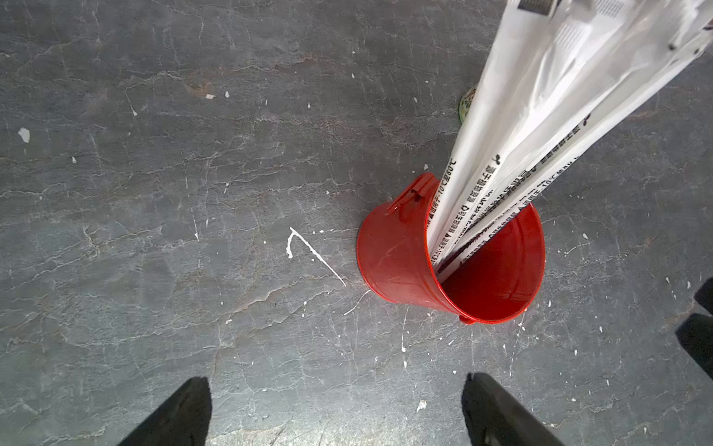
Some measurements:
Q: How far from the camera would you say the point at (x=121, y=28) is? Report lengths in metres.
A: 0.240 metres
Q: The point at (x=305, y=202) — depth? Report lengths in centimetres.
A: 27.8 centimetres
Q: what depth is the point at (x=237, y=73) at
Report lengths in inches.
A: 10.6 inches
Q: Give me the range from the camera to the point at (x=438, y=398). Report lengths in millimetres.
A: 302 millimetres
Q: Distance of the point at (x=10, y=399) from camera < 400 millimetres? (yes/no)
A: yes
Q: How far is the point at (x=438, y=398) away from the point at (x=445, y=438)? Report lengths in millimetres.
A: 34 millimetres
